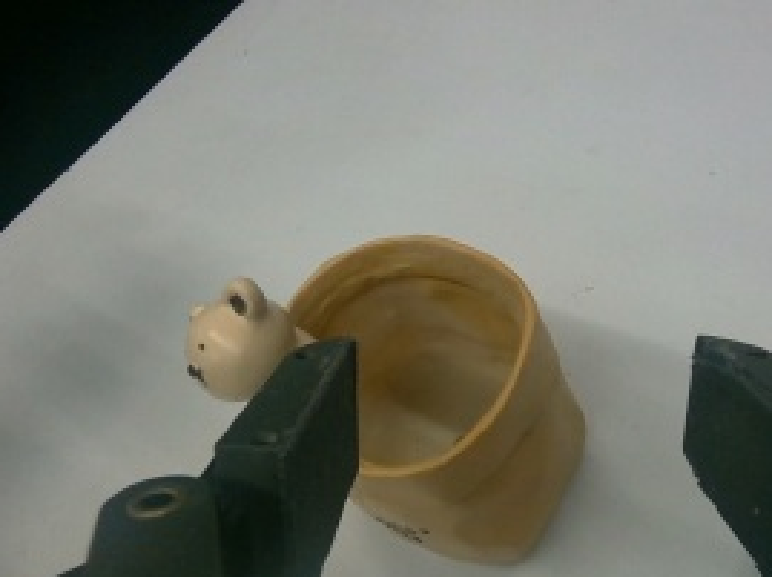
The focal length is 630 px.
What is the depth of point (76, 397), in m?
0.31
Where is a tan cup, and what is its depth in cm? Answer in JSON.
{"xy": [474, 460], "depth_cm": 13.7}
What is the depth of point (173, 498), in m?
0.07
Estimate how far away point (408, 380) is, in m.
0.21
